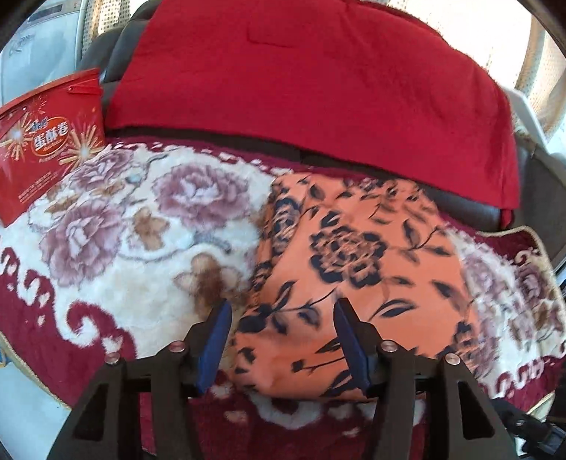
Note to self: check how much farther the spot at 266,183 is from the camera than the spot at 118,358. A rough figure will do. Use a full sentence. From the viewpoint, the spot at 266,183 is farther than the spot at 118,358 by approximately 30 centimetres.
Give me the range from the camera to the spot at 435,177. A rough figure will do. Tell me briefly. The depth of the spot at 435,177 is 50 centimetres.
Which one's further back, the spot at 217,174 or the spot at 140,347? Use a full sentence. Comparing the spot at 140,347 and the spot at 217,174, the more distant object is the spot at 217,174.
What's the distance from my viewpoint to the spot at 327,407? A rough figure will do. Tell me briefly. The depth of the spot at 327,407 is 15 centimetres.
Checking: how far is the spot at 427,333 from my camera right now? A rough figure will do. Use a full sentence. From the viewpoint of this photo, the spot at 427,333 is 15 centimetres away.
